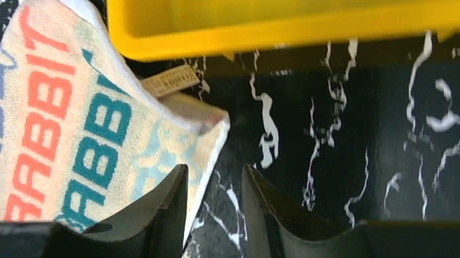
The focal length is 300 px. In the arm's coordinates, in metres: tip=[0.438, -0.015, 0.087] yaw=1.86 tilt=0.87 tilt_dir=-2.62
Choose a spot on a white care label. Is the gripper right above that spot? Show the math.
White care label: at (178, 78)
Spot straight below the gripper: (243, 156)
Gap right in the picture ≈ -0.041 m
Gap up in the picture ≈ 0.056 m
Picture right, in the arm's axes = (cos(yaw), sin(yaw)) = (cos(1.86), sin(1.86)) = (-0.285, 0.958)
Picture up, in the arm's axes = (-sin(yaw), cos(yaw)) = (-0.958, -0.285)
Move = gap right × picture right + gap up × picture up = -0.041 × (-0.285, 0.958) + 0.056 × (-0.958, -0.285) = (-0.042, -0.055) m
Target = tip + move = (0.438, -0.015) + (-0.042, -0.055) = (0.396, -0.070) m
Length of the move = √((-0.042)² + (-0.055)²) = 0.069 m
Lined up (within 0.02 m)? 0.069 ≥ 0.02, so no
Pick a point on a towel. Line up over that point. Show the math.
Towel: at (72, 139)
Spot straight below the gripper: (243, 156)
Gap right in the picture ≈ -0.152 m
Gap up in the picture ≈ 0.013 m
Picture right, in the arm's axes = (cos(yaw), sin(yaw)) = (cos(1.86), sin(1.86)) = (-0.285, 0.958)
Picture up, in the arm's axes = (-sin(yaw), cos(yaw)) = (-0.958, -0.285)
Move = gap right × picture right + gap up × picture up = -0.152 × (-0.285, 0.958) + 0.013 × (-0.958, -0.285) = (0.031, -0.149) m
Target = tip + move = (0.438, -0.015) + (0.031, -0.149) = (0.469, -0.164) m
Length of the move = √(0.031² + (-0.149)²) = 0.152 m
Lined up already (within 0.02 m)? 0.152 ≥ 0.02, so no
